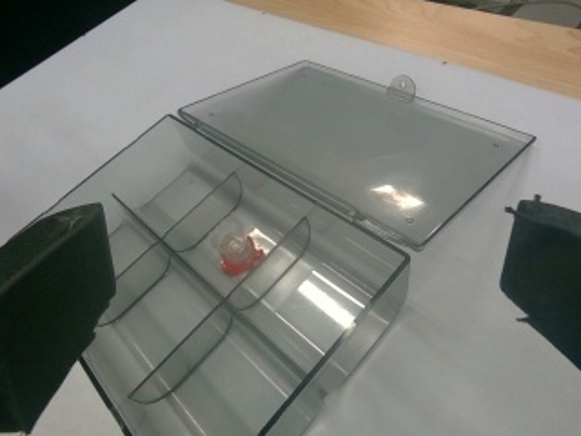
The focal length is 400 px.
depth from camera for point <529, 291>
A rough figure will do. Somewhere near 78 mm.
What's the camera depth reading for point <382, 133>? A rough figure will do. Approximately 264 mm.
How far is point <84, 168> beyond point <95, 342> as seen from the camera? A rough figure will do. Depth difference is 97 mm.
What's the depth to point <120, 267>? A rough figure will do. Close to 245 mm.
